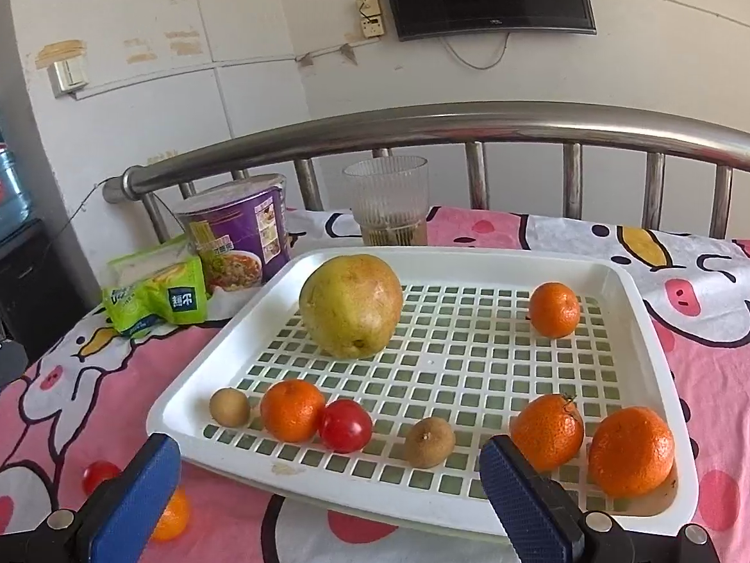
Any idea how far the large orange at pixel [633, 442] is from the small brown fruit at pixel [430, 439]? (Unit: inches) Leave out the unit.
3.9
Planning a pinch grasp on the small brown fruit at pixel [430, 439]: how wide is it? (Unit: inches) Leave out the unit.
1.1
